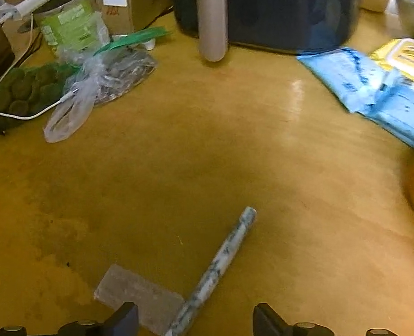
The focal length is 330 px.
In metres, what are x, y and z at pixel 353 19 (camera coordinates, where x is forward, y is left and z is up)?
(0.401, -0.199, 0.213)

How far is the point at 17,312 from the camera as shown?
24.2 cm

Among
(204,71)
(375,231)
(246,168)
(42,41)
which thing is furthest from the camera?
(42,41)

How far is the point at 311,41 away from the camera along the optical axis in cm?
39.4

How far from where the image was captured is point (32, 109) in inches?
15.64

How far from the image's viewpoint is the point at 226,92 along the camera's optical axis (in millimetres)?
384

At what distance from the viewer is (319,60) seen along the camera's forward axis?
38.9 cm

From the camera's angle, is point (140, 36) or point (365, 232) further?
point (140, 36)

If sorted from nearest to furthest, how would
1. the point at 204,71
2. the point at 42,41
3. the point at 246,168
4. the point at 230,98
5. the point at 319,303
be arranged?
1. the point at 319,303
2. the point at 246,168
3. the point at 230,98
4. the point at 204,71
5. the point at 42,41

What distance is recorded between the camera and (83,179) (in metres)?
0.327

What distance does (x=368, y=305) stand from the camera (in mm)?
215

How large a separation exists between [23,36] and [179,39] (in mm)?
403

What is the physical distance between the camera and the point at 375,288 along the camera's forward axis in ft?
0.731

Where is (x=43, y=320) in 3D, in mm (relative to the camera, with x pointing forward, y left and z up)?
(235, 137, -122)

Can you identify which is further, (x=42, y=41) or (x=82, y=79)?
(x=42, y=41)

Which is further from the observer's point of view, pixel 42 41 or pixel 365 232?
pixel 42 41

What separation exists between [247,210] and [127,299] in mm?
117

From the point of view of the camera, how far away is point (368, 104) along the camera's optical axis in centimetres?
32.6

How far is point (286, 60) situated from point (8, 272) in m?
0.402

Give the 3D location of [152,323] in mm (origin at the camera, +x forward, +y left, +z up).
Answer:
(225, 40, -112)

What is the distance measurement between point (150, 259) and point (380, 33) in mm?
481

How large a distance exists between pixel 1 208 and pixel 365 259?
36.2 centimetres

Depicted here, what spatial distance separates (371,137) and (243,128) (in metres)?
0.135
